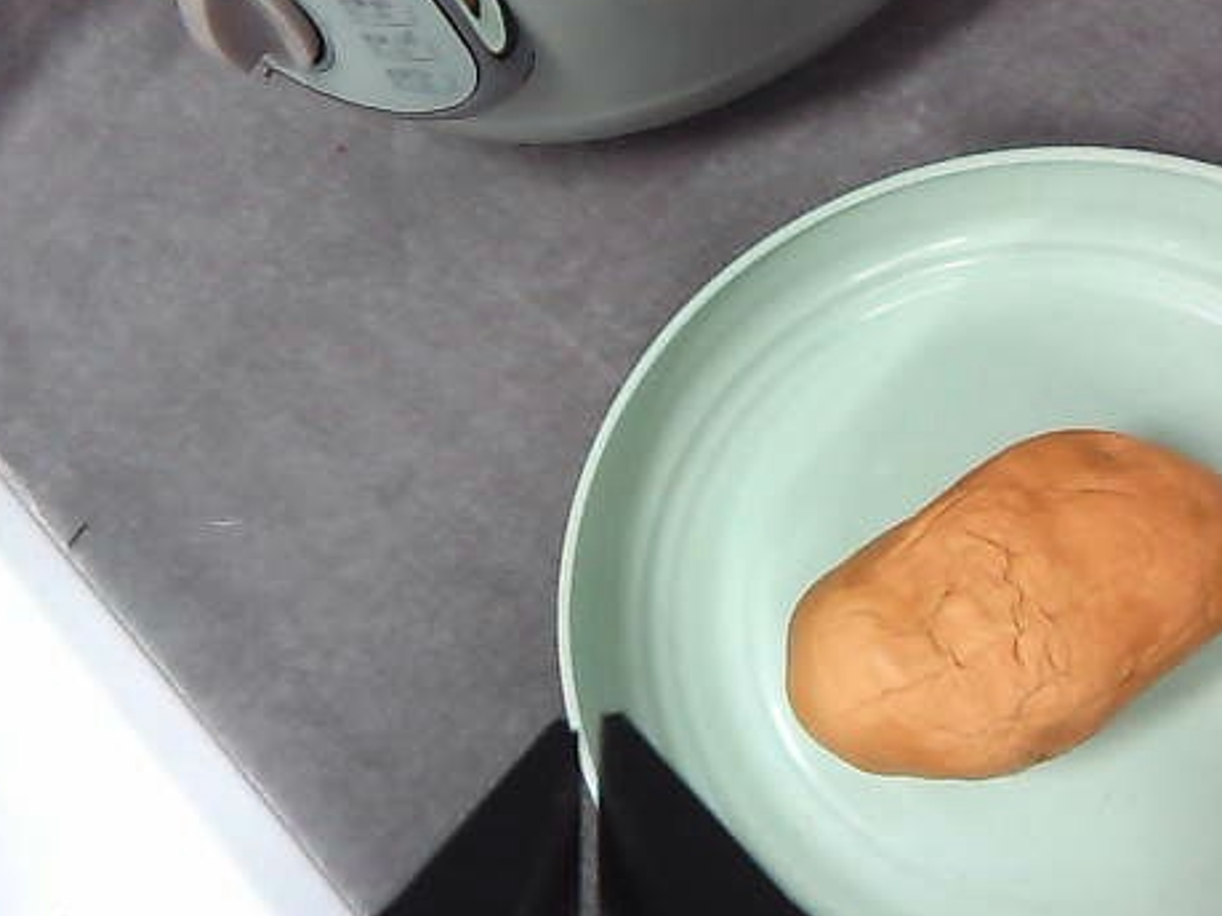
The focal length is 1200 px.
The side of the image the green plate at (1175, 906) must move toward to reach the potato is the left.
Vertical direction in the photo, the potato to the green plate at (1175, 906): down.
